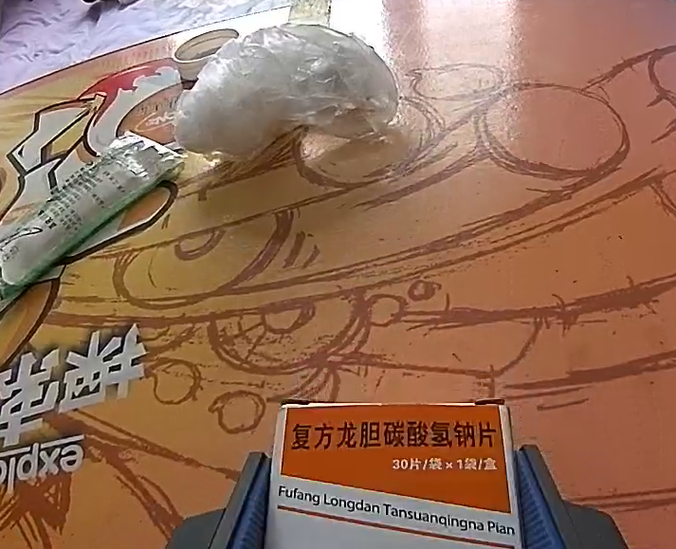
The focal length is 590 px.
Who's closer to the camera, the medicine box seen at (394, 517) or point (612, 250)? The medicine box seen at (394, 517).
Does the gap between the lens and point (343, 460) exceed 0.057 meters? Yes.
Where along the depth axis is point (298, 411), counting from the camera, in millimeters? 119 millimeters.
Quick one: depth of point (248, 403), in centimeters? 15.5 centimeters.
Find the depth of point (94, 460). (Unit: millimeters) 152 millimeters.
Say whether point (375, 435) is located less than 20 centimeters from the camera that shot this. Yes.
